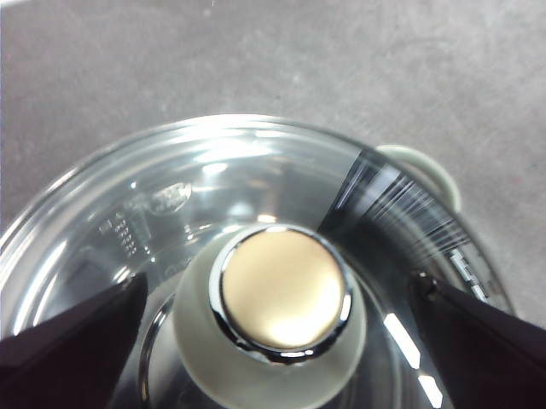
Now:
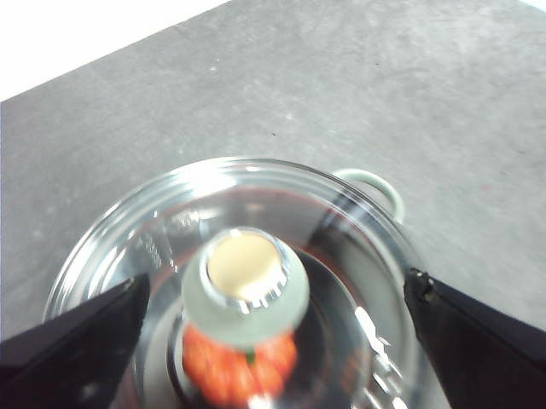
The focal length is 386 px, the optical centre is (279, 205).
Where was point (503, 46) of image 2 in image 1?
[532, 24]
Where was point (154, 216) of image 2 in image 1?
[131, 187]
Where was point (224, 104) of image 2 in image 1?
[219, 56]
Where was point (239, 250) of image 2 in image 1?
[269, 253]
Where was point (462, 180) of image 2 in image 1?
[491, 169]
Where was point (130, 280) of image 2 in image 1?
on the gripper
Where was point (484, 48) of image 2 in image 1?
[512, 24]
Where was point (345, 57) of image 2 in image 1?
[362, 16]
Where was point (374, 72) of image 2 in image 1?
[394, 36]
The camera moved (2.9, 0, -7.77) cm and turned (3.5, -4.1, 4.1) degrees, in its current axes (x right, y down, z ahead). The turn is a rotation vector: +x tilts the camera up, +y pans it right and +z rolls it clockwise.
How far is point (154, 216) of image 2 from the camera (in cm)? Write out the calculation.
Match in image 1: (131, 187)
Lens distortion: small
Corrected for the turn = (131, 187) rotated by (-3.5, 4.1, -4.1) degrees = (162, 220)
Disparity in x = 162 - 154 = 8 px, too small to triangulate
Depth by eye ≈ 28.5 cm
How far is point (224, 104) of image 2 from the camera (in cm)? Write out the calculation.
Match in image 1: (219, 56)
Lens distortion: small
Corrected for the turn = (219, 56) rotated by (-3.5, 4.1, -4.1) degrees = (239, 87)
Disparity in y = 87 - 104 = -17 px
Pixels from centre = 87 - 205 = -118 px
Depth = (focal length × move down - pixels from centre × move ahead) / disparity = (386 × 0 - (-118) × (-7.77)) / (-17) = (0 - 916.86) / (-17) = -916.86 / (-17) = 53.9 cm
